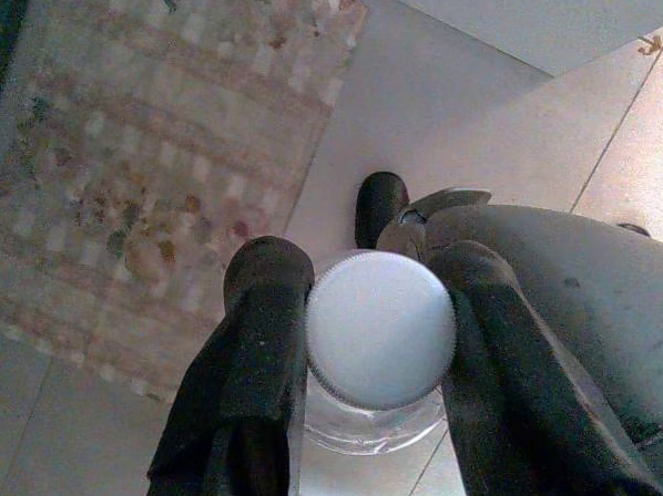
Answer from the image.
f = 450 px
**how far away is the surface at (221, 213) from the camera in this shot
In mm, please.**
It's 627 millimetres away.

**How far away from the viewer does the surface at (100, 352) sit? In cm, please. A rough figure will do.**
I'd estimate 68 centimetres.

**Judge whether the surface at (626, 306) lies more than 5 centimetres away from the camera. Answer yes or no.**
yes

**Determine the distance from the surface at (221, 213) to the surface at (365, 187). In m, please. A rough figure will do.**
About 0.20 metres.

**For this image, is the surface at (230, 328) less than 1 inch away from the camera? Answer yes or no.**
no

